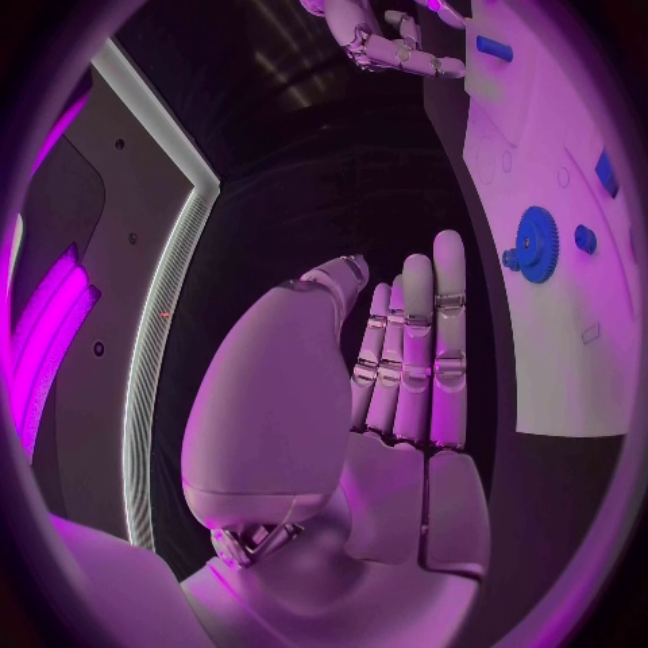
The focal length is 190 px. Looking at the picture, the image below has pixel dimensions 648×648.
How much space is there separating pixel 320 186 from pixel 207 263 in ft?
3.295

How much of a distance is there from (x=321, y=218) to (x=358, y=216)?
19.4 cm

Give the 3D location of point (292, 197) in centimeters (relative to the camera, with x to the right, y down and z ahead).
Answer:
(-20.9, -62.9, 101.6)

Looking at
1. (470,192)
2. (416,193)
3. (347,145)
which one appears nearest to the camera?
(470,192)

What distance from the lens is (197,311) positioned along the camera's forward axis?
1.150 metres

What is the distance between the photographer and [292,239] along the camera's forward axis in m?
0.921

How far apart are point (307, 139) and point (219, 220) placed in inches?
36.51

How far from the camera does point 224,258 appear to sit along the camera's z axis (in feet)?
3.800

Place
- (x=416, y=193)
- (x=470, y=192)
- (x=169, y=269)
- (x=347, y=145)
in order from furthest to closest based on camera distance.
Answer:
(x=169, y=269), (x=347, y=145), (x=416, y=193), (x=470, y=192)

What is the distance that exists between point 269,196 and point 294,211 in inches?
12.90

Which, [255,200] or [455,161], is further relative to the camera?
[255,200]

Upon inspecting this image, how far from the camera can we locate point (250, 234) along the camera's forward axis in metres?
1.093

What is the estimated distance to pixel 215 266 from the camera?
118.5cm

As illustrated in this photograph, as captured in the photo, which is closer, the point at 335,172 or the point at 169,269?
the point at 335,172

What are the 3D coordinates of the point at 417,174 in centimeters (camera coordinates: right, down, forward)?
(45.6, -59.9, 72.8)

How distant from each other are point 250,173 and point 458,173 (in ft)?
5.449

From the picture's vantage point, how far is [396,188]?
2.478 ft

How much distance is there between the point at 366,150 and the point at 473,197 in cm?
88.6

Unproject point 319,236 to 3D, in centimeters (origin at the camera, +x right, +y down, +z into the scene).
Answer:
(-3.4, -34.4, 85.5)

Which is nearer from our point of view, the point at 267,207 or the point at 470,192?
the point at 470,192

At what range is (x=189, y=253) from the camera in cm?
144.7

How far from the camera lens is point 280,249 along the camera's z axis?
0.941 meters

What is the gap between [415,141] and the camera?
0.775m
